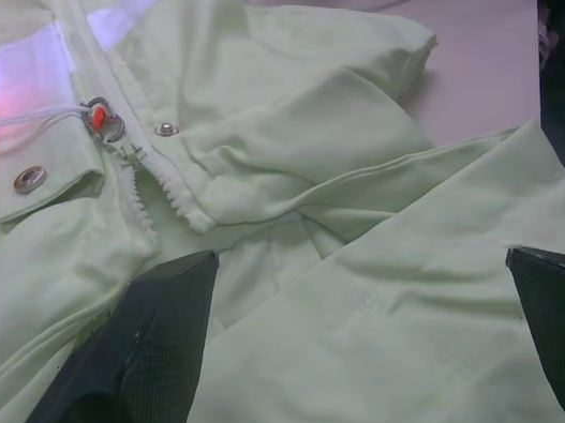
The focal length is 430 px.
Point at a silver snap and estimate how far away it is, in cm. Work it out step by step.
Position in the image: (30, 179)
Endpoints: (17, 192), (42, 167)
Size in pixels = sqrt((42 - 17)**2 + (192 - 167)**2) = 35 px
Actual size ~ 1.3 cm
Depth = focal length * actual size / size in pixels = 430 * 1.3 / 35 = 16.0 cm
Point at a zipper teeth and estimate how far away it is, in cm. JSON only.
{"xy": [175, 196], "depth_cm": 14.8}
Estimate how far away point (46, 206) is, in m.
0.16
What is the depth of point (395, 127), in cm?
17.0
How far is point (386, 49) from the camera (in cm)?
19.9
